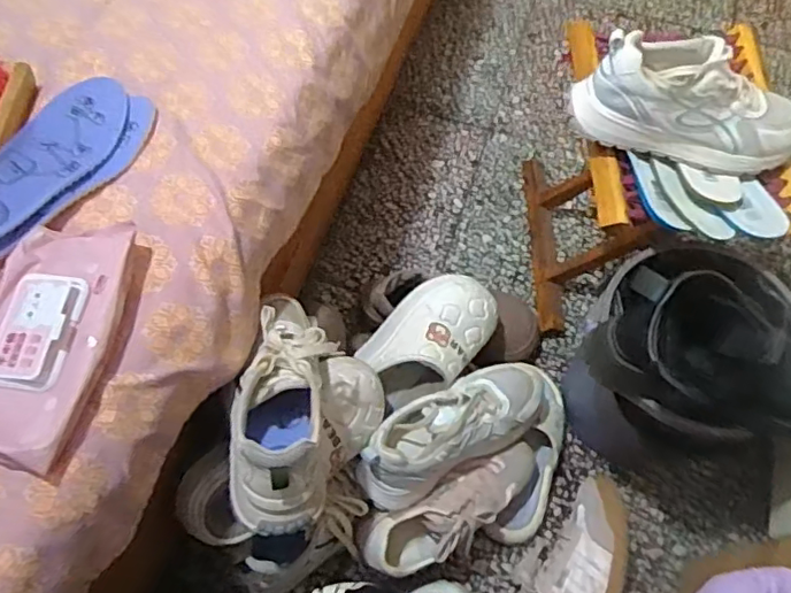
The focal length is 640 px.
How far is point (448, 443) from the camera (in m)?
0.736
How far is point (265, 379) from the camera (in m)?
0.579
